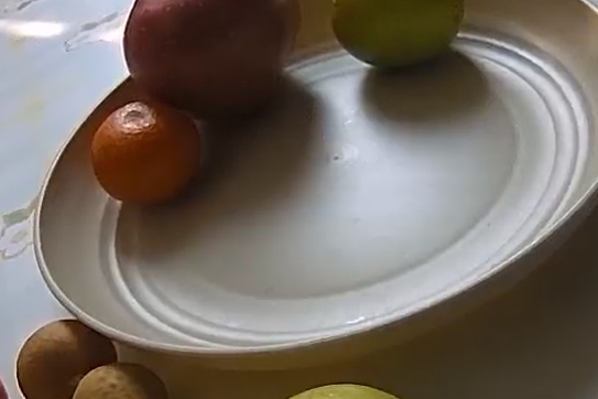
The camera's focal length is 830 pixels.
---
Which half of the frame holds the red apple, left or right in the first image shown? Left.
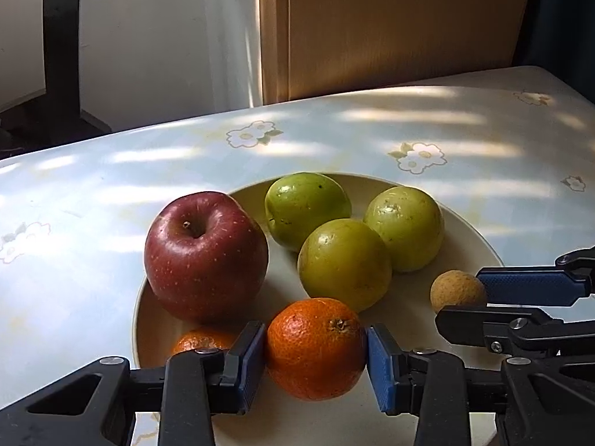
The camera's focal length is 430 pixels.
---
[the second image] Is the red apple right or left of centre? Left.
